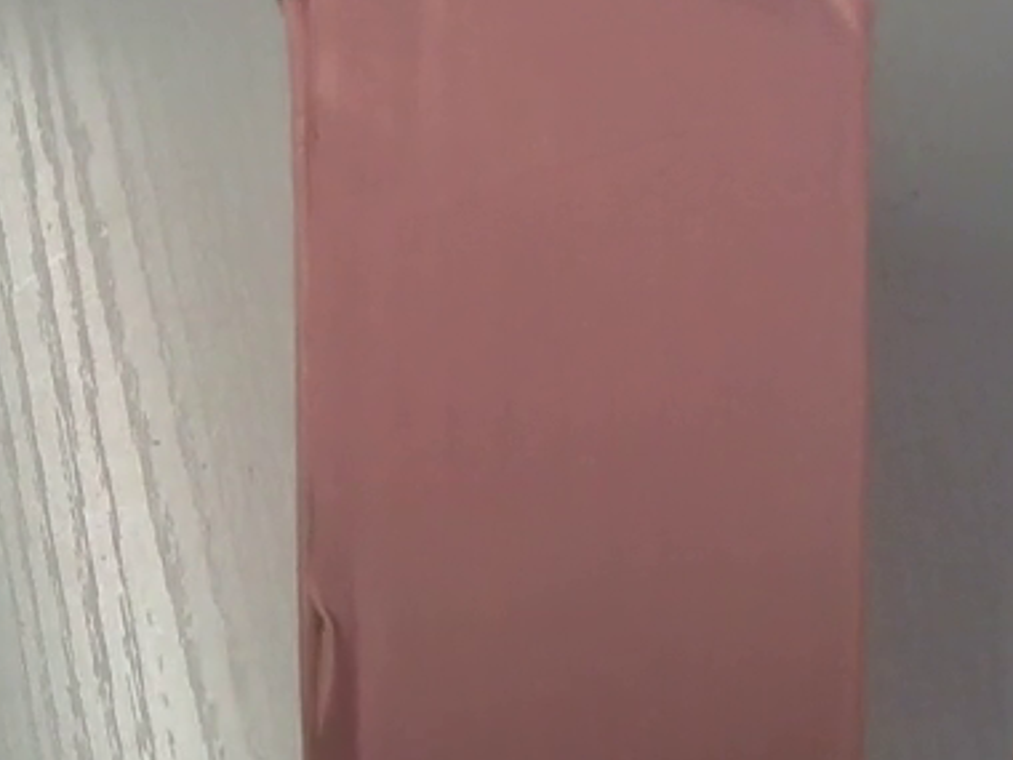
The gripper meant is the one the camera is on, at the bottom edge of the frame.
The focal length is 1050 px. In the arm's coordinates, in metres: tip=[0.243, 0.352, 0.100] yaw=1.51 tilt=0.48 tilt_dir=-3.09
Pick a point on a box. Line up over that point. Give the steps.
Box: pixel (577, 468)
Where the gripper would land: (486, 728)
Offset right in the image ~ 0.007 m
Offset up in the image ~ 0.026 m
Image right, in the arm's axes = (cos(yaw), sin(yaw)) = (cos(1.51), sin(1.51)) = (0.061, 0.998)
Image up, in the arm's axes = (-sin(yaw), cos(yaw)) = (-0.998, 0.061)
Move = offset right * image right + offset up * image up = 0.007 * (0.061, 0.998) + 0.026 * (-0.998, 0.061) = (-0.026, 0.009) m
Target = tip + move = (0.243, 0.352) + (-0.026, 0.009) = (0.217, 0.361) m
Length of the move = sqrt((-0.026)**2 + 0.009**2) = 0.028 m
Lined up before the move (within 0.02 m)? 0.028 >= 0.02, so no
